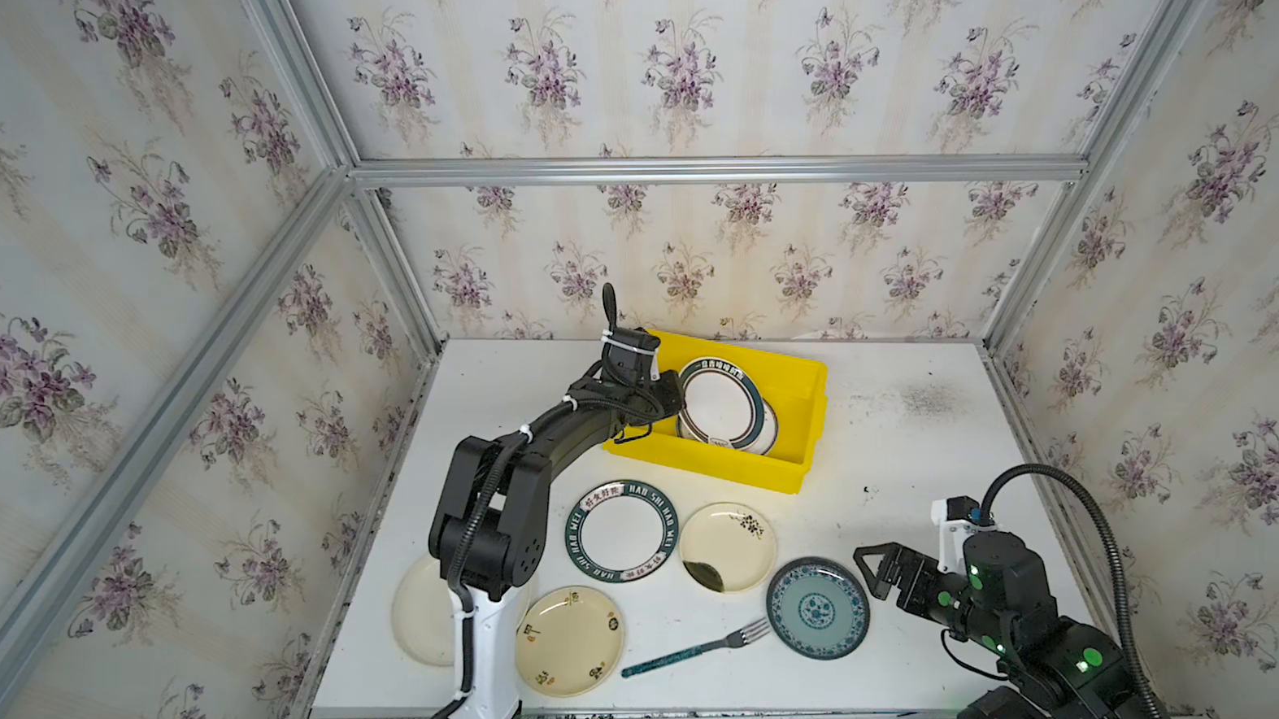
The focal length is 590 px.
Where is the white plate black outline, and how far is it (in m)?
(765, 442), 1.037 m
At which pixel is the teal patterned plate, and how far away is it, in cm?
(816, 607), 87.7 cm
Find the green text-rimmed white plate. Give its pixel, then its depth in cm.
(619, 531), 96.1 cm
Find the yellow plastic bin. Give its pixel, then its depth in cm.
(798, 386), 111.6 cm
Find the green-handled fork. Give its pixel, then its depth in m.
(739, 637), 0.846 m
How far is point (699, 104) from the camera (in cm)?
95.6
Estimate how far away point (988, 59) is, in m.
0.895
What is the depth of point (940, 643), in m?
0.661
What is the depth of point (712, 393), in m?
1.073
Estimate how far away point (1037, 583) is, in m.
0.555
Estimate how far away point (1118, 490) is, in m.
0.958
